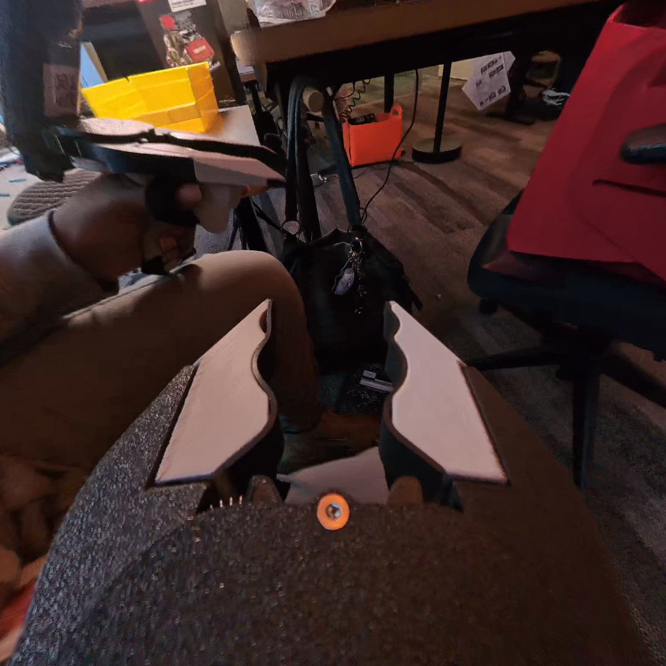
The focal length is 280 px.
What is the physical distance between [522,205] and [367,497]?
45.6 centimetres

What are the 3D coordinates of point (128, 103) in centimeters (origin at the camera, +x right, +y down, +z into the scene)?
(-51.0, -57.1, 69.6)

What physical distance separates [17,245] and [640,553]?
3.541ft

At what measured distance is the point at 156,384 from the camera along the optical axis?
0.924 feet

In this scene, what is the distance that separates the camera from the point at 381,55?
435 mm

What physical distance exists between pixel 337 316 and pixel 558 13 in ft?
2.04

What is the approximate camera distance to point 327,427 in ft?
1.64

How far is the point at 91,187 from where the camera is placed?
0.22 metres

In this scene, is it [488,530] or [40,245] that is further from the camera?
[40,245]

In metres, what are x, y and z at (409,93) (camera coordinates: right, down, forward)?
(0.969, -3.021, 3.524)

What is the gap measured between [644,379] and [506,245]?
608mm

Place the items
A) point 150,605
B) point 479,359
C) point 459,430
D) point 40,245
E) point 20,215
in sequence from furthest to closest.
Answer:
point 479,359 > point 20,215 > point 40,245 > point 459,430 > point 150,605

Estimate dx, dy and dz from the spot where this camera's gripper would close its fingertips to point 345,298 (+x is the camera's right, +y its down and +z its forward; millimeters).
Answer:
(30, -69, 528)

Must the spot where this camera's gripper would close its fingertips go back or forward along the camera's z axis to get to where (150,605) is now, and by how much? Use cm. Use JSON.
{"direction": "back", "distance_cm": 11.2}

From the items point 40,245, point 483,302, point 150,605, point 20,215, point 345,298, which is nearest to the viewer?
point 150,605

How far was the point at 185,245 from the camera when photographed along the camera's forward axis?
27.4cm

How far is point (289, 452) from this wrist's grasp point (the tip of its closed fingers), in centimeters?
39.6

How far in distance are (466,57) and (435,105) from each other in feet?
11.31

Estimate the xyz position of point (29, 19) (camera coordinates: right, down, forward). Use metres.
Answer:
(-0.175, -0.180, 0.161)

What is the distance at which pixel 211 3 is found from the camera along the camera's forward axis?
0.68 metres

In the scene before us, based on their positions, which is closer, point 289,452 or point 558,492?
point 558,492

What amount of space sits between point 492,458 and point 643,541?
89.7 cm

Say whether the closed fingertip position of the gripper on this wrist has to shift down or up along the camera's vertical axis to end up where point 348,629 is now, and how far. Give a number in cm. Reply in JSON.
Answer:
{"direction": "down", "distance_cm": 5.6}

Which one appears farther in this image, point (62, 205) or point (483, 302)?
point (483, 302)

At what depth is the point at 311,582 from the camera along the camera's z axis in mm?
43

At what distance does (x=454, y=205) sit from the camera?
5.400 feet

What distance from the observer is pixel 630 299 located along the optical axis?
37.7cm
